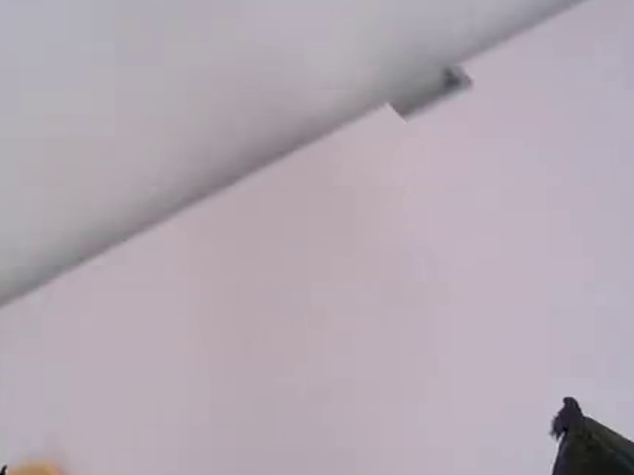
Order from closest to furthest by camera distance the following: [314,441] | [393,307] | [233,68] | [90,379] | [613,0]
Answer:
[314,441]
[393,307]
[90,379]
[233,68]
[613,0]

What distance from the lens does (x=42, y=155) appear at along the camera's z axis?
0.457 metres

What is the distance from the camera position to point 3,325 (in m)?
0.486

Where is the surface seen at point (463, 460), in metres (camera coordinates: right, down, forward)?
(0.077, 0.119, 0.315)

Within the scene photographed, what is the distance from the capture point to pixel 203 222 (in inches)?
19.36

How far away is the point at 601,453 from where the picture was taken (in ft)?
0.275

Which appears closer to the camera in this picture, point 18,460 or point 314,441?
point 314,441

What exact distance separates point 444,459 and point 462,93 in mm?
302

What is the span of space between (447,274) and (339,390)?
4.08 inches

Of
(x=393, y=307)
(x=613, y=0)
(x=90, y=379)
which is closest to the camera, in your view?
(x=393, y=307)

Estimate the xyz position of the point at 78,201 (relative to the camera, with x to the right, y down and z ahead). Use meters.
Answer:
(-0.208, -0.031, 0.495)

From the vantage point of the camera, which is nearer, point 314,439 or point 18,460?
point 314,439

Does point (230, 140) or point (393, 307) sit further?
point (230, 140)

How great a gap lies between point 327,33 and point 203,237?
19.6 cm

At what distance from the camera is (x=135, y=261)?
1.596ft

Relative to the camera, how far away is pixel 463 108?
0.483m

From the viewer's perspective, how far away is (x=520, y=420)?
320 mm

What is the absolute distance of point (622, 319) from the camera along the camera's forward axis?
0.339m

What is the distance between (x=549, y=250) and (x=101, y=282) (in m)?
0.346

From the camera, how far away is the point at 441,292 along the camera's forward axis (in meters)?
0.382

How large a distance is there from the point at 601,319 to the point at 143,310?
0.315m

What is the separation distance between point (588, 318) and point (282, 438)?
0.626 ft

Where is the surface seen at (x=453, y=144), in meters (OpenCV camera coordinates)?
(0.105, -0.072, 0.462)
